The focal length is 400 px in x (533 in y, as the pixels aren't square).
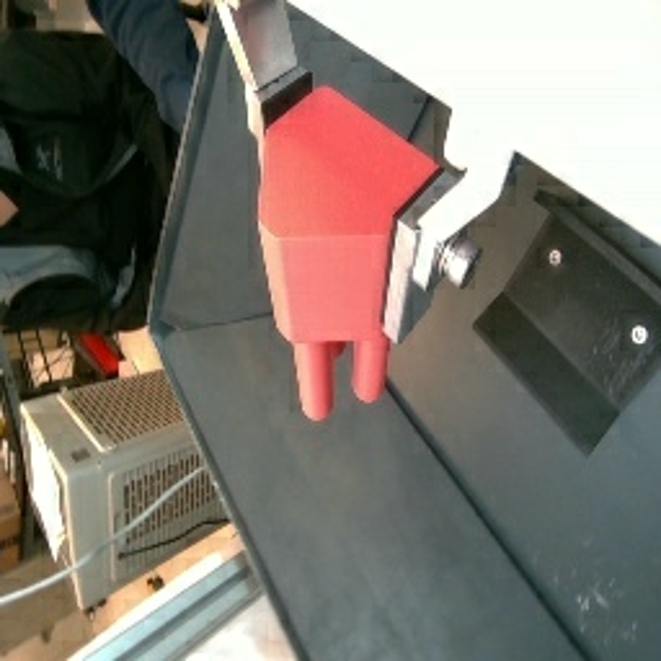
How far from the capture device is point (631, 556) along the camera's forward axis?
0.333 metres

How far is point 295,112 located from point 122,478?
1202 mm

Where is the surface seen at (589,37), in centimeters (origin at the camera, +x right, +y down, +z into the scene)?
(4.1, -3.3, 6.1)

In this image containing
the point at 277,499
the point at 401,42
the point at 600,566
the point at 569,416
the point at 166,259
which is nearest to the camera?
the point at 401,42

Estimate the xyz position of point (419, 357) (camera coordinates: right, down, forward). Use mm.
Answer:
(108, 23, 450)

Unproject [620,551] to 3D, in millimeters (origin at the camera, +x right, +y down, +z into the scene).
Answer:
(253, 140, 338)

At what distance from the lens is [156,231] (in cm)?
109.6

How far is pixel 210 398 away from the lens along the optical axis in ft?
1.672

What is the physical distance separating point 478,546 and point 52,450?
118.0 centimetres

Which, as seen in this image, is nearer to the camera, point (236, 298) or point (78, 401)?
point (236, 298)

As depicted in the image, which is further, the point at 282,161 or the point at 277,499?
the point at 277,499

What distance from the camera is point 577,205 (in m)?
0.335

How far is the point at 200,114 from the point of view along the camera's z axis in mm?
433

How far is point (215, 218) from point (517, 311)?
341 millimetres

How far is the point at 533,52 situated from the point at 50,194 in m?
1.041

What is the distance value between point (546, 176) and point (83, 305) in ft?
3.419

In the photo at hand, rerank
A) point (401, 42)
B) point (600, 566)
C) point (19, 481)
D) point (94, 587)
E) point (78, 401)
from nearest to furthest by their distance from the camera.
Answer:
point (401, 42) → point (600, 566) → point (94, 587) → point (78, 401) → point (19, 481)

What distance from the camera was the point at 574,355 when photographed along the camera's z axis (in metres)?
0.343

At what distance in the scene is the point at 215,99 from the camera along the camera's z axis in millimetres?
426

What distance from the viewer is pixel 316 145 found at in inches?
4.95

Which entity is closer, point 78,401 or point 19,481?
point 78,401

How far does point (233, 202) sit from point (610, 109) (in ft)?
1.467

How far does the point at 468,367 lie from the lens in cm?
41.3
